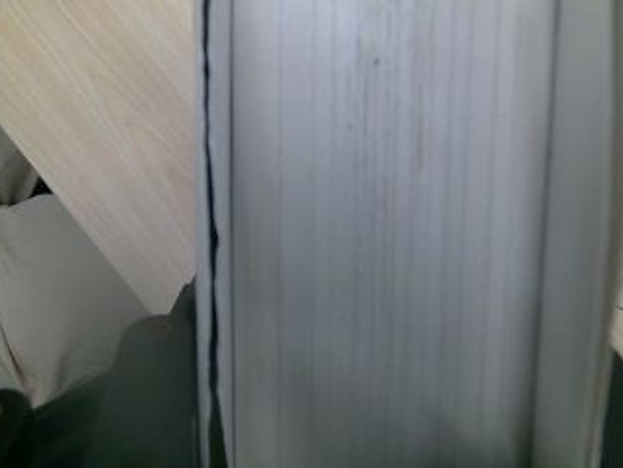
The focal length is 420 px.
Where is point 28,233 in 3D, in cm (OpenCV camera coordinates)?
(-25.7, -0.1, 37.1)

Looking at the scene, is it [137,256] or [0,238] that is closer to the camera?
[137,256]

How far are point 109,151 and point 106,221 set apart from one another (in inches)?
1.83

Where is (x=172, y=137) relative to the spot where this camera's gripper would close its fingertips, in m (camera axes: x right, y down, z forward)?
(-0.095, -0.069, 0.159)

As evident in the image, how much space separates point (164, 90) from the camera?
27.0 centimetres

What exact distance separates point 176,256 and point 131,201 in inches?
1.84

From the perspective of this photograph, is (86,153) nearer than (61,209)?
Yes

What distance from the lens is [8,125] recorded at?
0.274 meters

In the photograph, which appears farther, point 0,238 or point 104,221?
point 0,238

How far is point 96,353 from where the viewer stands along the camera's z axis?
35.1 centimetres

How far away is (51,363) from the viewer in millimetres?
345

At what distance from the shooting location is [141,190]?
275 millimetres

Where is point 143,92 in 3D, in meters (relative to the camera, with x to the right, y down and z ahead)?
(-0.110, -0.092, 0.271)

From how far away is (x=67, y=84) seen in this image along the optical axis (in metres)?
0.271

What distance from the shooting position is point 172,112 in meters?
0.271

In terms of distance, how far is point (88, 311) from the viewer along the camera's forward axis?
0.350 meters

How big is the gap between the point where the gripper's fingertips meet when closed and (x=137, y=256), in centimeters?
20.5

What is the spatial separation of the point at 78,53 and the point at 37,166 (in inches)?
3.13

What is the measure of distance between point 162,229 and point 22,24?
0.537ft

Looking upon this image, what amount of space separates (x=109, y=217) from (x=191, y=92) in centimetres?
9.9

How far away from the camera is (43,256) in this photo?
1.178ft

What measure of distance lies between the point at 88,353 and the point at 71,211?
0.140 m

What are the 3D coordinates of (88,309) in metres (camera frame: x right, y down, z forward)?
(-0.189, 0.064, 0.350)
